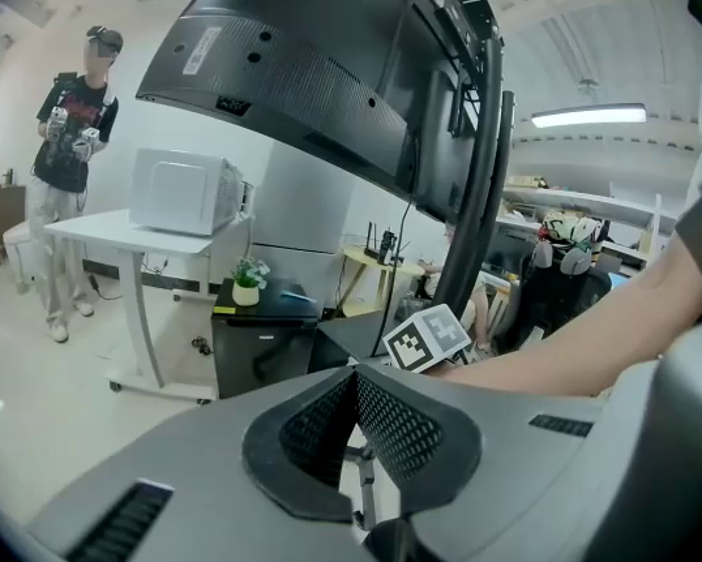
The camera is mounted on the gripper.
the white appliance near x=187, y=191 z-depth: 0.455 m
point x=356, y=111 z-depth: 0.194 m
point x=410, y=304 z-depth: 0.699 m
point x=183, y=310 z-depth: 1.235 m
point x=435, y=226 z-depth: 1.874 m
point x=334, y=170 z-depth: 1.009 m
